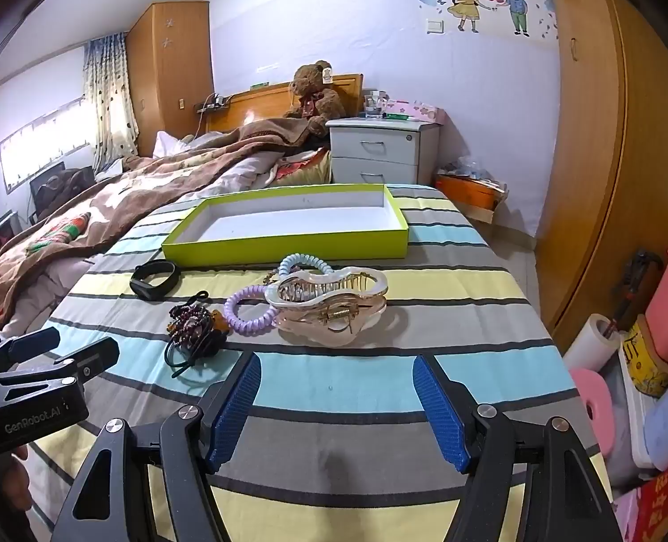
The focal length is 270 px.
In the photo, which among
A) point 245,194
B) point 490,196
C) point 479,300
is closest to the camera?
point 479,300

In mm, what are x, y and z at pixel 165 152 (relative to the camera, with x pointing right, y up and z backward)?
(-1281, 930, -1659)

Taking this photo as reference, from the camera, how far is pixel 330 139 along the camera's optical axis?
3.568ft

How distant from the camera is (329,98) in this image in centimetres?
113.0

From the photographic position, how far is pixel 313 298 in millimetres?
197

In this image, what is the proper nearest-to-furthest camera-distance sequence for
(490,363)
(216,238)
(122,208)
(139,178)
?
1. (490,363)
2. (216,238)
3. (122,208)
4. (139,178)

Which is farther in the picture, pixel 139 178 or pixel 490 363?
pixel 139 178

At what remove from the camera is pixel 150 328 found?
0.689ft

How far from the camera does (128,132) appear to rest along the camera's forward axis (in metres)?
1.86

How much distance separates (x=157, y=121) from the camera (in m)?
1.67

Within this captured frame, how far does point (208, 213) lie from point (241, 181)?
48.5cm

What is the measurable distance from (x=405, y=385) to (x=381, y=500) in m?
0.08

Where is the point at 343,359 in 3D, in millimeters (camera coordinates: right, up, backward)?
(7, -61, -183)

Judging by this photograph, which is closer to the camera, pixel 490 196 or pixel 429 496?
pixel 429 496

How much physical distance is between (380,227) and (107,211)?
101.7cm

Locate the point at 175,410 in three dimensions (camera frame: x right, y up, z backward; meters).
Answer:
(-0.109, -0.093, -0.145)

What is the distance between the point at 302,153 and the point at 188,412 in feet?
4.04

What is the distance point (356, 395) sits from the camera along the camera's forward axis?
0.518 ft

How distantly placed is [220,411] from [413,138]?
3.492 ft

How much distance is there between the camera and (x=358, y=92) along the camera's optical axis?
4.135 feet

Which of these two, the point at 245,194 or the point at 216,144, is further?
the point at 216,144

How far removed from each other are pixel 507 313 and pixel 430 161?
44.98 inches

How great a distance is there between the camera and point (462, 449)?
0.195ft
